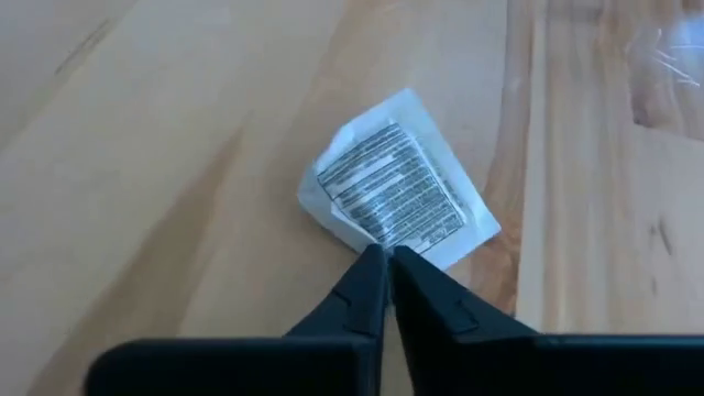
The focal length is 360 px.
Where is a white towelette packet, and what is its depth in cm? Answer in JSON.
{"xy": [387, 191], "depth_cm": 11.0}
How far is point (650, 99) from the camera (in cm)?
15.6
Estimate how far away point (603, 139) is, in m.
0.146
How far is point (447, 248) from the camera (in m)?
0.111
